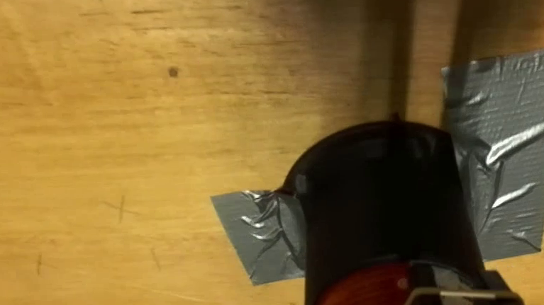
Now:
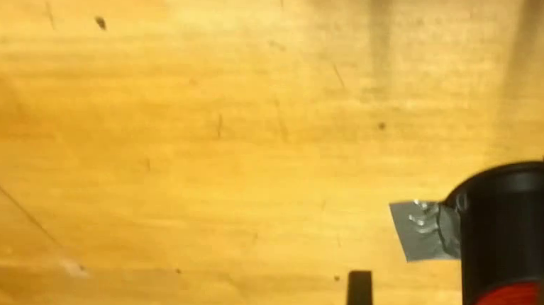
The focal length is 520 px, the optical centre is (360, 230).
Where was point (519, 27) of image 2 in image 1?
out of view
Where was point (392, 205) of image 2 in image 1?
[215, 200]
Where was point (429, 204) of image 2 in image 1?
[263, 194]
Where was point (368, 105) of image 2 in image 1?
[146, 37]
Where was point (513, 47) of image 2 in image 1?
out of view
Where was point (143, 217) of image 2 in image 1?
out of view
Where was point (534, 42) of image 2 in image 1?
out of view
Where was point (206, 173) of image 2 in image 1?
out of view
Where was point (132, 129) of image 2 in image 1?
out of view
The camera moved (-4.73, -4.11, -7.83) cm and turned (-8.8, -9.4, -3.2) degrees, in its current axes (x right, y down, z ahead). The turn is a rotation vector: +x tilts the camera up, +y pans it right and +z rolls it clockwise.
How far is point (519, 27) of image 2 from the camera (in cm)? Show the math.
In image 1: out of view, so can't triangulate
Estimated depth ≈ 22.5 cm
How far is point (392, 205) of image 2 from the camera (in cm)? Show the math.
In image 1: (215, 200)
Lens distortion: small
With the camera's turn undone = (215, 200) rotated by (8.8, 9.4, 3.2) degrees = (306, 115)
Shift in y = 115 − 205 = -90 px
Pixels from centre = 115 − 230 = -115 px
Depth = (focal length × move down − pixels from centre × move ahead) ÷ shift = (520 × (-4.11) − (-115) × (-7.83)) ÷ (-90) = (-2137.2 − 900.45) ÷ (-90) = -3037.65 ÷ (-90) = 33.8 cm
